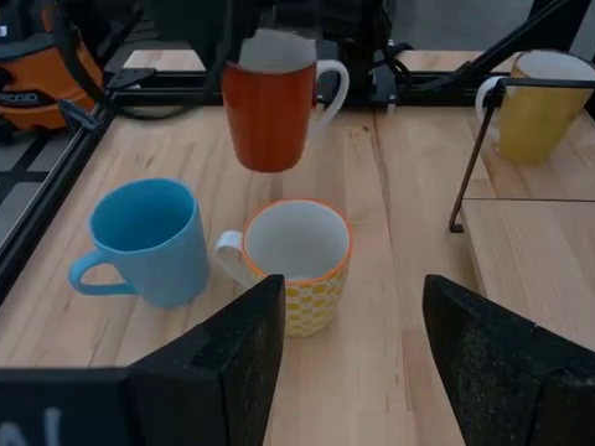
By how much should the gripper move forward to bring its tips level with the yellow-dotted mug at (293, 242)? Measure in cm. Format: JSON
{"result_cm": 21.6}
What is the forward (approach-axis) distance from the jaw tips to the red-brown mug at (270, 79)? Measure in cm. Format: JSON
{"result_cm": 27.2}
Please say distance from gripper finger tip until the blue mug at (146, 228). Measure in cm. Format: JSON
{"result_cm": 32.5}
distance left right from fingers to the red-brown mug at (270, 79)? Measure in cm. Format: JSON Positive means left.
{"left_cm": 5.8}
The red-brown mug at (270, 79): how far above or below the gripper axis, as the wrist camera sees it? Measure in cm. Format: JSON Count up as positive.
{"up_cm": 5.7}
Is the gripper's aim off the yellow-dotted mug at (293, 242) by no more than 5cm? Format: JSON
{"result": false}
